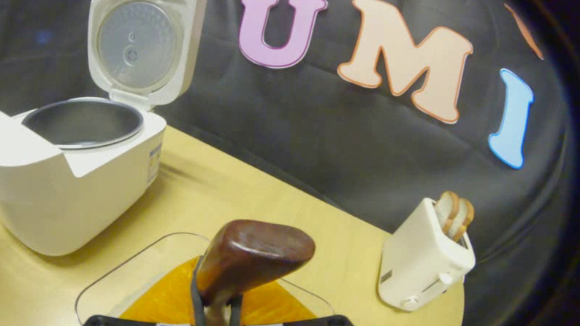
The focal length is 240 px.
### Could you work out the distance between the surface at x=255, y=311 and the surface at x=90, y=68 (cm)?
49.2 centimeters

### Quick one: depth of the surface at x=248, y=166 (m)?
0.614 meters

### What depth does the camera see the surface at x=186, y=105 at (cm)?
76.0 centimeters

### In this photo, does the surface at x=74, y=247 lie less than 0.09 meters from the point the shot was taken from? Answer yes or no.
no

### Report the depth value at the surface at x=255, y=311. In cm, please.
8.4 centimeters

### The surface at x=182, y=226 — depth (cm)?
34.2 centimeters

